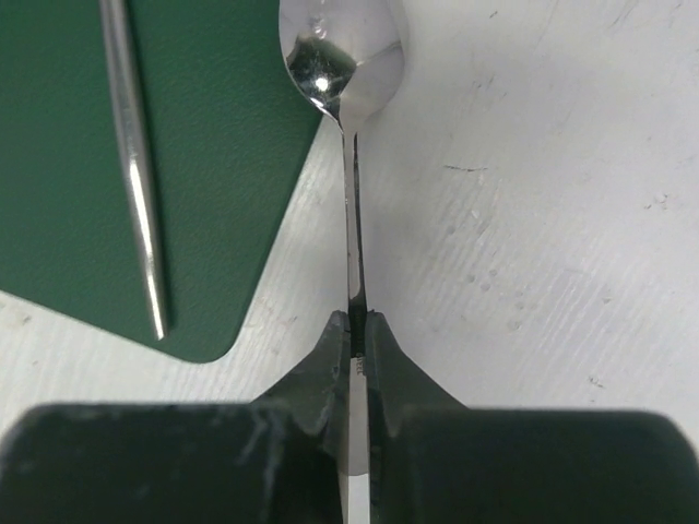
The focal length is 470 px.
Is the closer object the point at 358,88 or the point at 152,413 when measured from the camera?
the point at 152,413

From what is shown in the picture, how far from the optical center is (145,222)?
0.154 meters

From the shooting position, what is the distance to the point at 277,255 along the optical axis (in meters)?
0.158

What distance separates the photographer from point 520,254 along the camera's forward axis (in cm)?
15.6

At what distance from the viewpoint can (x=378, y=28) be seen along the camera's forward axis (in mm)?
130

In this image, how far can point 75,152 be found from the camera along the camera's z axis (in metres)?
0.153

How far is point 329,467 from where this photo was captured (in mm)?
49

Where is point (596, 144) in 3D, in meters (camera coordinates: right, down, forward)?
(0.079, -0.037, 0.147)

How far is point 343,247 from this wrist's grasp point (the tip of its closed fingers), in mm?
26

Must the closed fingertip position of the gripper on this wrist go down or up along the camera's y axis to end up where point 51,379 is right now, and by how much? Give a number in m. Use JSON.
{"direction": "down", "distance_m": 0.023}

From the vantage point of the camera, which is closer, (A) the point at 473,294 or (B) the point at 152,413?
(B) the point at 152,413

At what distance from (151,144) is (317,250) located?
62mm

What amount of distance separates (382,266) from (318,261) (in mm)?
22

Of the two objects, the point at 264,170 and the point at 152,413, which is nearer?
the point at 152,413

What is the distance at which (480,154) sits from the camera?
0.489ft

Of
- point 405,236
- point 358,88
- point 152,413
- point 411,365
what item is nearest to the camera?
point 152,413

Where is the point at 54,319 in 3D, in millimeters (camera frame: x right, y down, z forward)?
(-103, 20, 166)

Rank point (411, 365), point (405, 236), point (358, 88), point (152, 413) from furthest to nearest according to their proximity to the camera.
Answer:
point (405, 236), point (358, 88), point (411, 365), point (152, 413)

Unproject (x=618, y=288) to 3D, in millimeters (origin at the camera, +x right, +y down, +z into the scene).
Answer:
(92, 9, 157)

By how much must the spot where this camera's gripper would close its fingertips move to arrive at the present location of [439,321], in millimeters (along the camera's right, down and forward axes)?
(28, 1, 12)

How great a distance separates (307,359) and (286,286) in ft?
0.196

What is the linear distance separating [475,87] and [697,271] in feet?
0.321

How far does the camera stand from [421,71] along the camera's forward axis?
14.4 cm

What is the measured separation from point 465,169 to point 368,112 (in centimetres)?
3.7

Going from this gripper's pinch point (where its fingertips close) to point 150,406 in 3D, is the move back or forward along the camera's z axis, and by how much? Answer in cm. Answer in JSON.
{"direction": "back", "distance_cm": 11.4}

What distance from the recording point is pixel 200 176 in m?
0.153

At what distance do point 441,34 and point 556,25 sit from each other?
3.5cm
